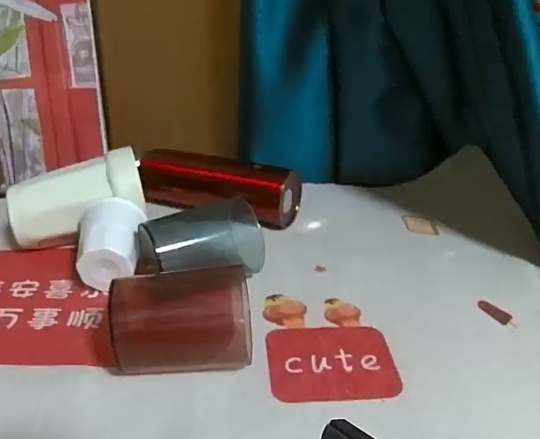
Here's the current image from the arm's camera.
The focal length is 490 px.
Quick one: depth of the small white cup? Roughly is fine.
It's 0.38 m away.

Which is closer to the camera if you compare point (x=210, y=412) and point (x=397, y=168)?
Point (x=210, y=412).

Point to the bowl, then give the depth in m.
I can't answer that: there isn't a bowl in the photo.

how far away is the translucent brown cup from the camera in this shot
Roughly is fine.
Looks like 0.30 m.

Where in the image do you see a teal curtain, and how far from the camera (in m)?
(x=383, y=9), 0.48 m

